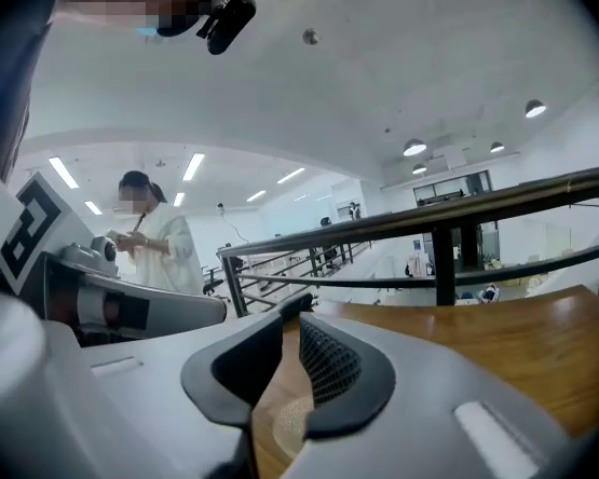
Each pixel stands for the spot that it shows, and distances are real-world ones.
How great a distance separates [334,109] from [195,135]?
293.5cm

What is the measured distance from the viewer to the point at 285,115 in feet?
6.380

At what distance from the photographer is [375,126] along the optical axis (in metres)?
3.421

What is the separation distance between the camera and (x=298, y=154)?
7.034 feet

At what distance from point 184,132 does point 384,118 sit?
418.8 centimetres

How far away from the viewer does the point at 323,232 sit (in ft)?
2.095

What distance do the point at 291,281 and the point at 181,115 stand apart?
1694mm

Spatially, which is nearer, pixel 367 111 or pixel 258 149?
pixel 258 149

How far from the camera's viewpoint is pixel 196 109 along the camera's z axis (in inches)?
44.27

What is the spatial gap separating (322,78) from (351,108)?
3.558ft

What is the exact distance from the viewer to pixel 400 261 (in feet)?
18.872

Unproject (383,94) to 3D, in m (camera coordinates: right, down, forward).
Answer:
(1.732, -2.870, 2.366)

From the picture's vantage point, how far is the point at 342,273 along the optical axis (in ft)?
9.408

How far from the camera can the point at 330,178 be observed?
501.6cm

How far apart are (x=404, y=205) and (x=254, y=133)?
5958 millimetres

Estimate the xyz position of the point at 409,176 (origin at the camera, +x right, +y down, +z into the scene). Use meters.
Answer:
(4.056, -2.250, 5.101)

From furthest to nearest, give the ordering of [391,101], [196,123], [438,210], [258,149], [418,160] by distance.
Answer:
[418,160] → [391,101] → [258,149] → [196,123] → [438,210]

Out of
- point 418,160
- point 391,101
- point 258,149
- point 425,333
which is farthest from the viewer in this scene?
point 418,160

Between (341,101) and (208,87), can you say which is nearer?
(208,87)

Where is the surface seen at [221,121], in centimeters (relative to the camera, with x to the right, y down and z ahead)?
(-79.4, -120.9, 132.8)

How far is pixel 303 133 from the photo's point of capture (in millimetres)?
2224

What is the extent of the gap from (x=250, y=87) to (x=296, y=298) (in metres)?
2.377

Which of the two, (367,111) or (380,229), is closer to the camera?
(380,229)
